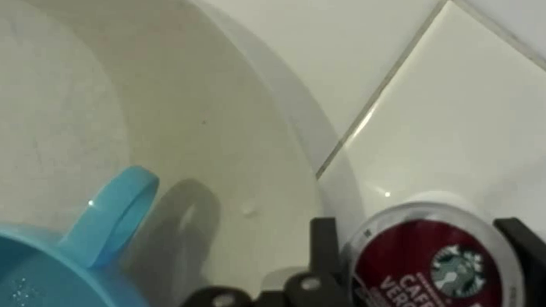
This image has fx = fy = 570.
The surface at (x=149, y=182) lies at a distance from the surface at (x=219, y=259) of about 4 cm.
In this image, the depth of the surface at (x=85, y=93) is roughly 20 cm.
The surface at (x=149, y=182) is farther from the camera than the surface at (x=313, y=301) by 6 cm.
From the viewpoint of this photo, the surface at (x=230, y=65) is 18 cm away.
